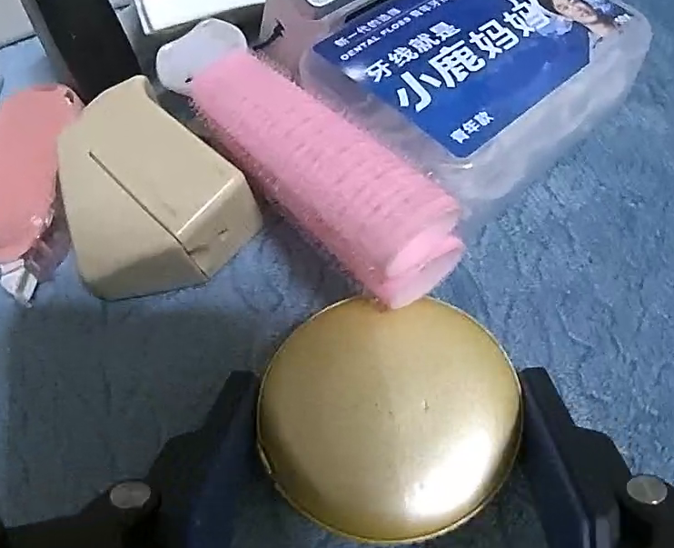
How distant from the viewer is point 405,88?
4.69 inches

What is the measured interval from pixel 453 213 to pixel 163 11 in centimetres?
10.1

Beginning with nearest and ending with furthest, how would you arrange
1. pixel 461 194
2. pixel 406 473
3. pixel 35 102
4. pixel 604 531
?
1. pixel 604 531
2. pixel 406 473
3. pixel 461 194
4. pixel 35 102

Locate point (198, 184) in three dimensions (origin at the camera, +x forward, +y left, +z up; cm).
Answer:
(12.4, 3.2, 2.0)

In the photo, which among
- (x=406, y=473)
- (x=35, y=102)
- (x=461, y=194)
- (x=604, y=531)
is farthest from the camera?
(x=35, y=102)

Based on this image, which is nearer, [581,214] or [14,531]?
[14,531]

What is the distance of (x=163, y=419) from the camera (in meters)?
0.124

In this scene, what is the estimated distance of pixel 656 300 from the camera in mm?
123

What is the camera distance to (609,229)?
13.4cm

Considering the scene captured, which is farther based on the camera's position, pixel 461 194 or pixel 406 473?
pixel 461 194

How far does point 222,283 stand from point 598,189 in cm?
10.3

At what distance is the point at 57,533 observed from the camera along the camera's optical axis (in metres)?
0.074

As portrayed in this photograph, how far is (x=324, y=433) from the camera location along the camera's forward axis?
0.333 feet

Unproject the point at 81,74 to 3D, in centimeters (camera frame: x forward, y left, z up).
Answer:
(15.6, 8.2, 6.1)

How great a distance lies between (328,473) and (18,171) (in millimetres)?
124

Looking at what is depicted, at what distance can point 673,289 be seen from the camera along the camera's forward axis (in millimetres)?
124

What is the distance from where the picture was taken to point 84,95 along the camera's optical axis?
0.534 feet

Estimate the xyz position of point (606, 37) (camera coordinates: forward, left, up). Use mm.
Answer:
(124, -69, 61)

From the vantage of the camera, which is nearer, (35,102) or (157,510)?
(157,510)

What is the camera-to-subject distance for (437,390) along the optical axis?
0.333 feet

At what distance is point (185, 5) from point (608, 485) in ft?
0.502

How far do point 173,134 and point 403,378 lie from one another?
0.079m

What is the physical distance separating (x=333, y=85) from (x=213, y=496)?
9.2 cm
